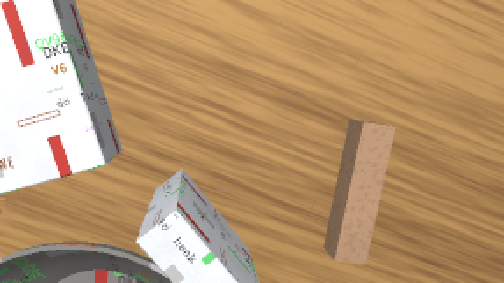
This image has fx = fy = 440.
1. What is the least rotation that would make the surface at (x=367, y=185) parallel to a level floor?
About 0°.
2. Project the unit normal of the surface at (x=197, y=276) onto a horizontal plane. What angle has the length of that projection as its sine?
About 0°.
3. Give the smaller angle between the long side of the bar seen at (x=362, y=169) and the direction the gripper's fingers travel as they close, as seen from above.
About 84°.
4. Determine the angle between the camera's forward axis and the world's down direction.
About 10°.
